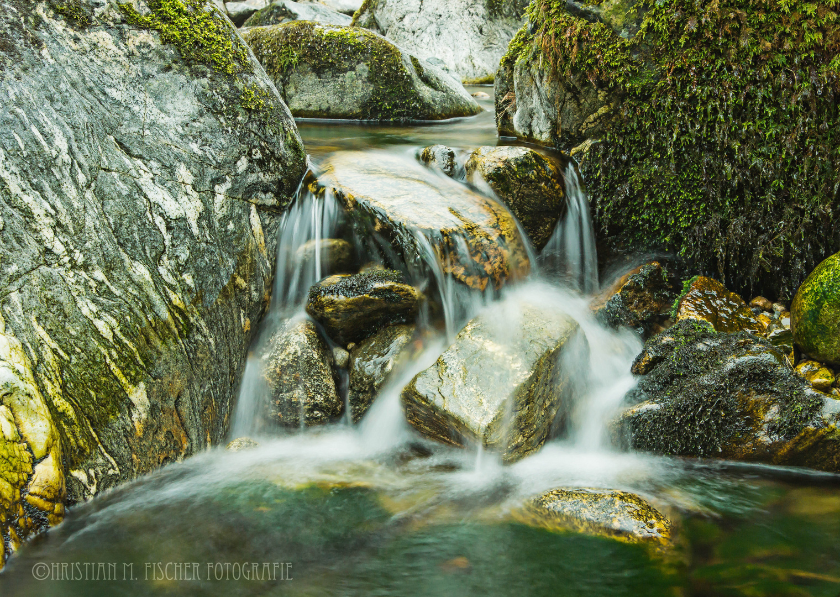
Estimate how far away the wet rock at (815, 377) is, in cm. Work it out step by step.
Endpoints: (798, 363), (831, 388)
True size ≈ 31.0 cm
Size in the image = sqrt((831 - 798)^2 + (388 - 363)^2) = 41 px
Focal length ≈ 510 px
Distance from the camera = focal length * true size / size in the image = 510 * 31.0 / 41 = 385.6 cm
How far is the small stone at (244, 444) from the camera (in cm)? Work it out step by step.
Endpoints: (225, 447), (257, 442)
True size ≈ 24.7 cm
Size in the image = sqrt((257 - 225)^2 + (447 - 442)^2) = 32 px
Distance from the camera = focal length * true size / size in the image = 510 * 24.7 / 32 = 393.7 cm
